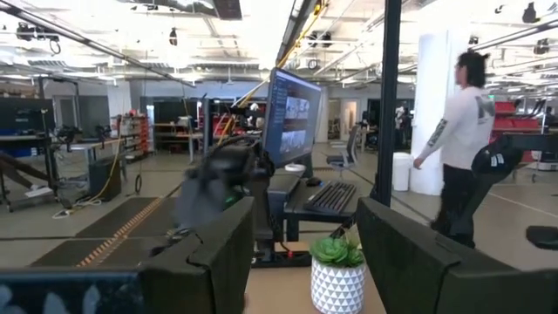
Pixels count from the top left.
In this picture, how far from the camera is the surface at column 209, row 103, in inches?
approximately 51.9 in
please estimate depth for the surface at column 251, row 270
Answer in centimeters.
approximately 85.5 cm
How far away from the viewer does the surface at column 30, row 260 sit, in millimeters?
approximately 2553 mm
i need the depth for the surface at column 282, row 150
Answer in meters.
approximately 1.298 m
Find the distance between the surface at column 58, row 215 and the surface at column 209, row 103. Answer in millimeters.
approximately 3577 mm
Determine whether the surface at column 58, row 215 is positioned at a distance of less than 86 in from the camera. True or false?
false
